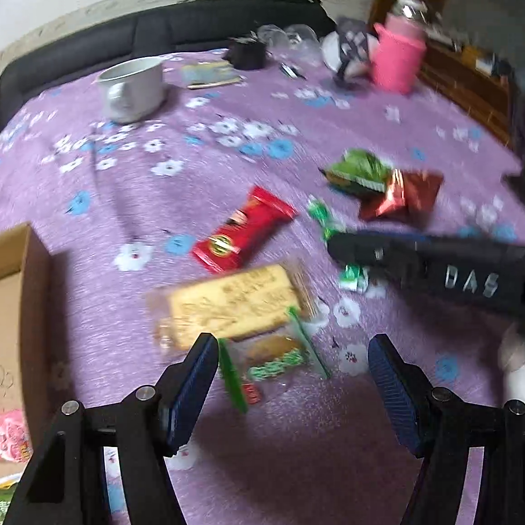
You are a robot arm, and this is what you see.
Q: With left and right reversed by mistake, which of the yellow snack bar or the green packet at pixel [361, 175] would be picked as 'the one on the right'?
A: The yellow snack bar
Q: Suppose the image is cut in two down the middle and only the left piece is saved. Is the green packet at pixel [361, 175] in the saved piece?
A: No
